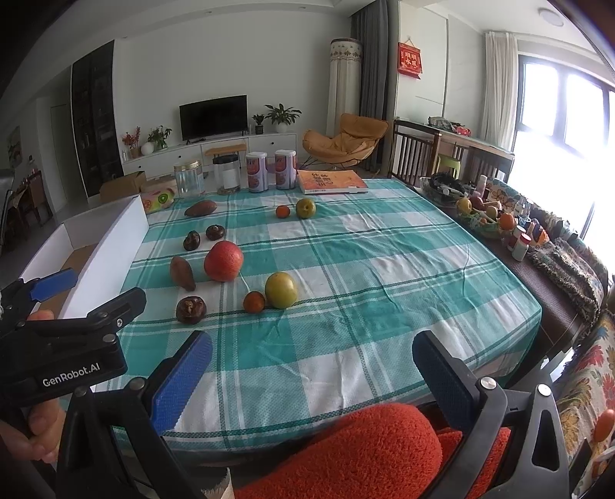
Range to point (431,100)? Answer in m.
2.02 m.
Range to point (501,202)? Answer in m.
0.99 m.
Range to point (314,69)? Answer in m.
2.27 m.
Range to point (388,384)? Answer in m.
0.25 m.
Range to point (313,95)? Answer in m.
2.49 m.
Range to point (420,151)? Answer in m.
1.91 m.
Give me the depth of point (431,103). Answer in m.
2.04 m.
